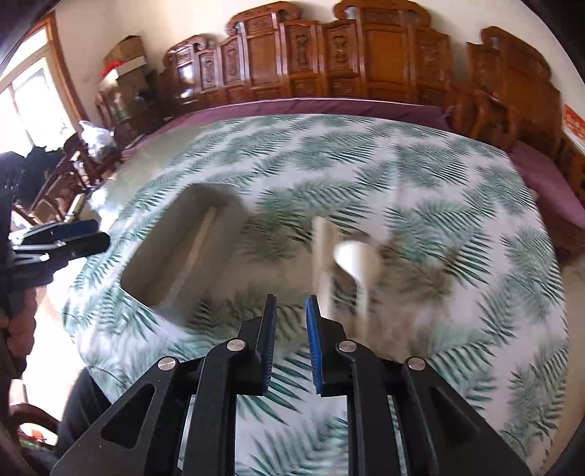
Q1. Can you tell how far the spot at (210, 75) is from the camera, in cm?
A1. 117.7 cm

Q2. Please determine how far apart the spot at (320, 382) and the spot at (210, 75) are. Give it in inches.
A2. 70.0 in

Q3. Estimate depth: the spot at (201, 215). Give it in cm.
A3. 36.7 cm

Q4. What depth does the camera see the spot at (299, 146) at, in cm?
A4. 46.5 cm

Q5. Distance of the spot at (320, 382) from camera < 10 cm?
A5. yes

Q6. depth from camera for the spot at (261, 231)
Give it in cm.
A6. 32.4 cm

